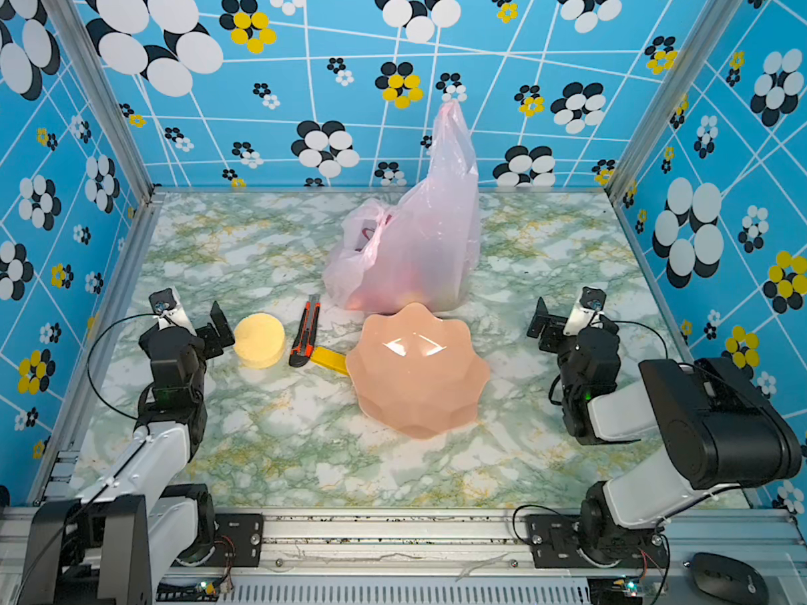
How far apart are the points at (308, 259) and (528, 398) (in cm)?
52.5
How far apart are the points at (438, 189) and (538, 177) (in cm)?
50.2
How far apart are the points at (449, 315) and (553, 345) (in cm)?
21.1
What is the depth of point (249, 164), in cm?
122.4
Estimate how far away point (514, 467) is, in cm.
82.1
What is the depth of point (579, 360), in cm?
73.3
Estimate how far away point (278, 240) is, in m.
1.140
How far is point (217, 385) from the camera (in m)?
0.917
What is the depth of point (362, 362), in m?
0.901
